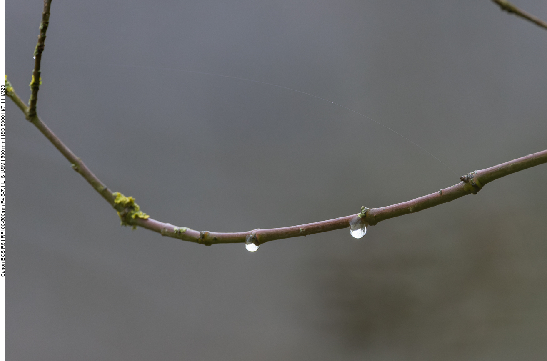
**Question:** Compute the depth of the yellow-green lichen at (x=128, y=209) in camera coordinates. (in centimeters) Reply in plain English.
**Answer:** About 10.8 cm from the camera.

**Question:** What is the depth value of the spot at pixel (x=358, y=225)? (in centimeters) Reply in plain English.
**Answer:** I'd say 9.7 cm.

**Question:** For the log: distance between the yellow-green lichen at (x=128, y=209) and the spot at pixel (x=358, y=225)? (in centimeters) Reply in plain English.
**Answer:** roughly 6.5 cm

